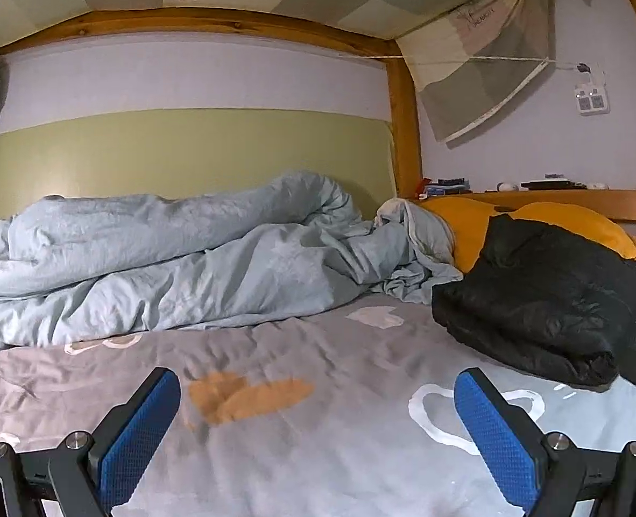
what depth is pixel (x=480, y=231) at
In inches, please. 28.4 inches.
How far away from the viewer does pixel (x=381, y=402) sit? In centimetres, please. It's roughly 30.3 centimetres from the lens.
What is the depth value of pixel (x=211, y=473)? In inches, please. 8.1 inches from the camera.
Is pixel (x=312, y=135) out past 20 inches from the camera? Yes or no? Yes.
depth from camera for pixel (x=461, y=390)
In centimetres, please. 10.5 centimetres, roughly.
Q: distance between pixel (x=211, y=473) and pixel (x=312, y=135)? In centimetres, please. 106.1 centimetres or so.
